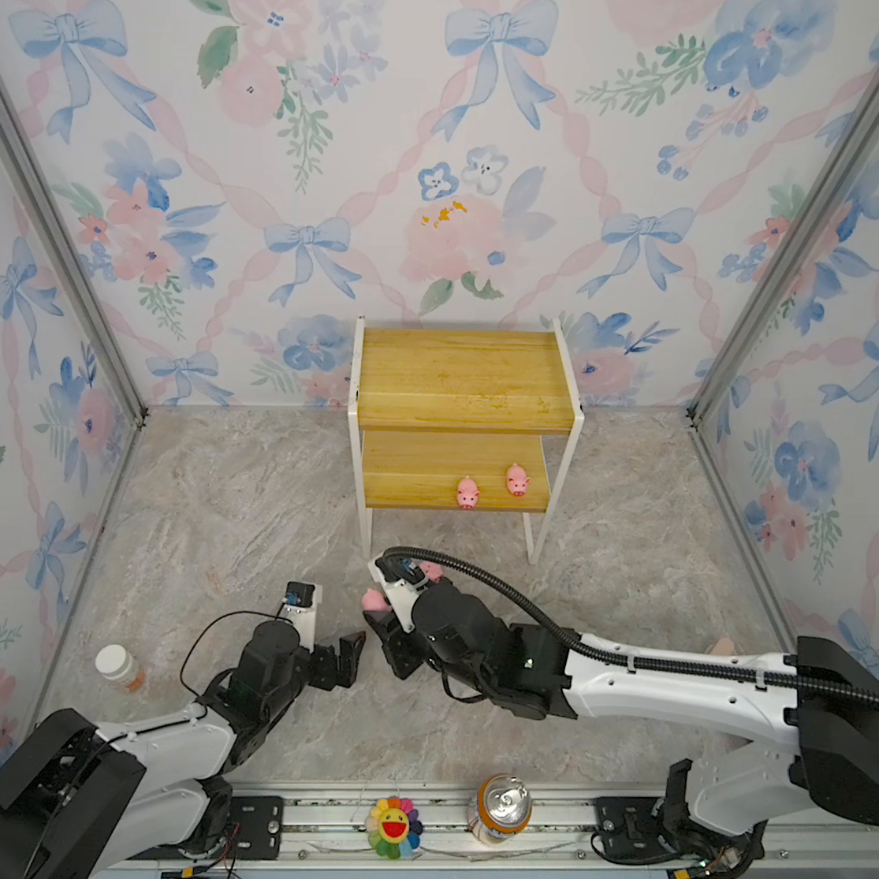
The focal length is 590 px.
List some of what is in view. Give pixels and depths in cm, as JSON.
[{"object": "pink toy pig", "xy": [518, 478], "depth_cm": 88.4}, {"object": "wooden two-tier white-frame shelf", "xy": [447, 419], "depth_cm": 75.9}, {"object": "rainbow smiling flower plush", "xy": [395, 826], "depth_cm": 75.3}, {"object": "aluminium mounting rail", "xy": [347, 847], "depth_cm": 74.7}, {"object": "white capped pill bottle", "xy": [115, 661], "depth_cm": 81.9}, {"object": "orange metal can", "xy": [501, 810], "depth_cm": 67.3}]
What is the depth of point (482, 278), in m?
1.034
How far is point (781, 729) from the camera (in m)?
0.437
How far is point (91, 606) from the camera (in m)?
0.956
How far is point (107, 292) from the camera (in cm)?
103.7
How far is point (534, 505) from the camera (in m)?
0.892
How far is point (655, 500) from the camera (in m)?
1.084
